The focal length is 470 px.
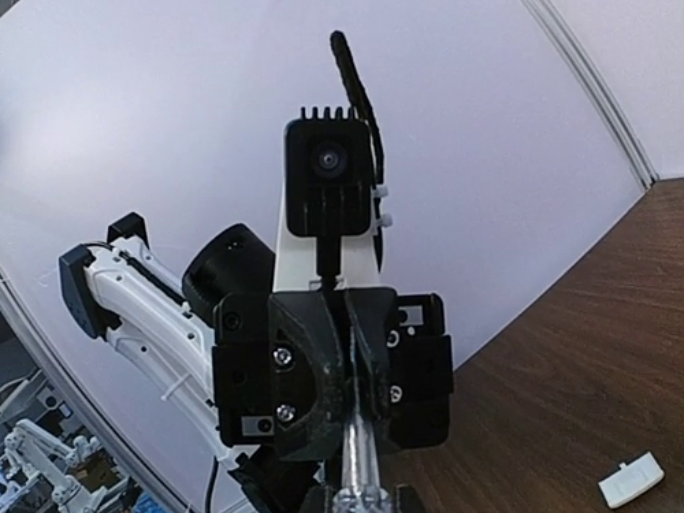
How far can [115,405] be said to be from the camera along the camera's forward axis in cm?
64.8

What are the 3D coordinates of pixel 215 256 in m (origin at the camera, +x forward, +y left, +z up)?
(0.265, 0.074, 0.000)

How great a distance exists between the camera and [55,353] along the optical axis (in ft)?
2.064

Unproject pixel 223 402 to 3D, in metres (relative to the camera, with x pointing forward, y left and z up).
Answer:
(0.188, 0.051, -0.062)

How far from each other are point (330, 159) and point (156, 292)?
23.9 cm

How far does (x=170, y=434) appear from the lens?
66.2 cm

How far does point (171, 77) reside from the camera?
63.6 cm

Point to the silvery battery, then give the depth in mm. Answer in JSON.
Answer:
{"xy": [353, 483], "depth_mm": 89}

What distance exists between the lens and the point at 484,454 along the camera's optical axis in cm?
44.3

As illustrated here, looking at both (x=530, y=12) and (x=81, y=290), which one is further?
(x=530, y=12)

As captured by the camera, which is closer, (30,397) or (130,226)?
(130,226)

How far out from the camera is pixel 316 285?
8.06 inches

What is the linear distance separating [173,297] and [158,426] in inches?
15.85

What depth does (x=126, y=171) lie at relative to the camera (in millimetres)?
634

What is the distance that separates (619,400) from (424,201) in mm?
417

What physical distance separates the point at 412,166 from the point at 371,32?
0.744 feet

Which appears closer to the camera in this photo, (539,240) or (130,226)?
(130,226)

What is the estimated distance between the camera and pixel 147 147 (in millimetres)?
637
